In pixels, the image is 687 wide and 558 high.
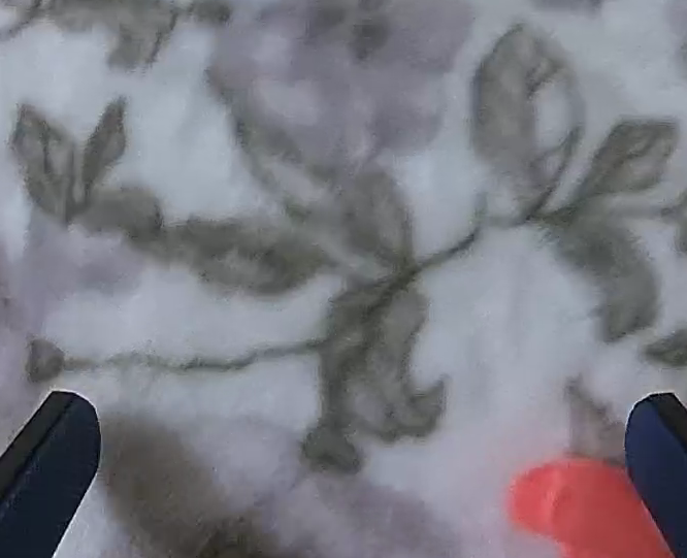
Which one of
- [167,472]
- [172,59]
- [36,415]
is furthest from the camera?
[172,59]

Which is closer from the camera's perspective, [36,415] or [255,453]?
[36,415]

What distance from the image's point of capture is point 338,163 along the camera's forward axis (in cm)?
14.2

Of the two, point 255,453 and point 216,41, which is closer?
point 255,453

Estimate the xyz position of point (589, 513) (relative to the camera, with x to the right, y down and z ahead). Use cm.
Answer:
(4.6, 4.5, 10.8)

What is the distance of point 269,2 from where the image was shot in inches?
5.93

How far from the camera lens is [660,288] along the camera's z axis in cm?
14.2

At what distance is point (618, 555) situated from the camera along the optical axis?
10.6cm

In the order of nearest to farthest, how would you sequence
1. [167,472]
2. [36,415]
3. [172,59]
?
[36,415]
[167,472]
[172,59]

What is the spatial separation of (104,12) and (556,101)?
0.12 meters

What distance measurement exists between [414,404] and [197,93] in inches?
3.40

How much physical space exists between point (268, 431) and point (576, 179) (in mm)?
93

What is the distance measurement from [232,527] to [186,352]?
1.47 inches

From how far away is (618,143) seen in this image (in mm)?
150

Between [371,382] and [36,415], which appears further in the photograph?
[371,382]

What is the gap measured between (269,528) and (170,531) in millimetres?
20

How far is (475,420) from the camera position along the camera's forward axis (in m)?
0.13

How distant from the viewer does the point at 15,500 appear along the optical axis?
8.0 cm

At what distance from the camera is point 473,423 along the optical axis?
0.13 m

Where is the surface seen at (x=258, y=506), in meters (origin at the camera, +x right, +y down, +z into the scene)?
(-0.017, 0.046, 0.122)

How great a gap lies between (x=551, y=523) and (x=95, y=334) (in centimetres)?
9.9

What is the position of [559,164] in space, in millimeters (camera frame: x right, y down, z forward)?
(53, -27, 147)

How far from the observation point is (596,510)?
0.355ft
